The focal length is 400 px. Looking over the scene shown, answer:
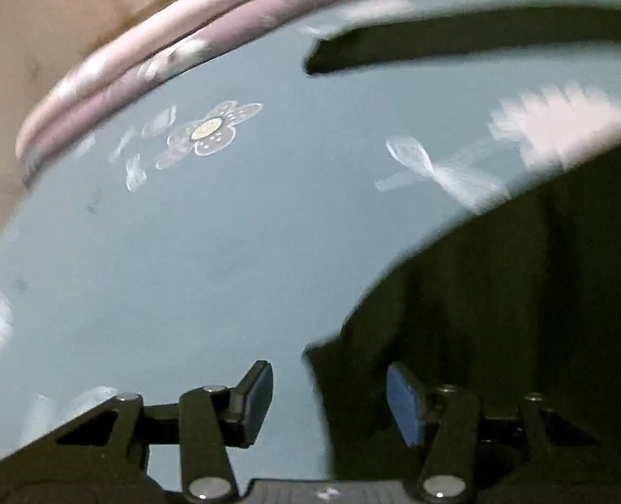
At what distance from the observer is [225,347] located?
0.898 feet

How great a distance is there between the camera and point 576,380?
162 millimetres

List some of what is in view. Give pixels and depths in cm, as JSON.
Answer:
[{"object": "sheet", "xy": [171, 264], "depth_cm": 36.9}]

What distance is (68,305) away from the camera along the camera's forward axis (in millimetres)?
410

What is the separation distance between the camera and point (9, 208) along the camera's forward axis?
1516mm

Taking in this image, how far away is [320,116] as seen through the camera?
45.2 centimetres

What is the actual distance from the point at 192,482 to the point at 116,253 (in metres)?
0.428

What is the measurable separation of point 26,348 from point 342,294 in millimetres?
412

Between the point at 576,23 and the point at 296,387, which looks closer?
the point at 296,387

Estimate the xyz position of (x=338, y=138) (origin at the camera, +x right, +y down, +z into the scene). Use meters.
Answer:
(0.029, -0.117, 0.401)

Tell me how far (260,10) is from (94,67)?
0.537 m

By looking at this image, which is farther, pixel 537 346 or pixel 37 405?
pixel 37 405

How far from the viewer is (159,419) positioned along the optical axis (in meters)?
0.091

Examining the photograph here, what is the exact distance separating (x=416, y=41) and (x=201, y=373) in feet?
1.685

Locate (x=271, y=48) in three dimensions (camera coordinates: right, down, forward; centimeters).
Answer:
(-8.5, -43.3, 77.0)

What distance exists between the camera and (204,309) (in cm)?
30.9

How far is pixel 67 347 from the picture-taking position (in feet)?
1.176

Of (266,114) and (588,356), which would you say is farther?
(266,114)
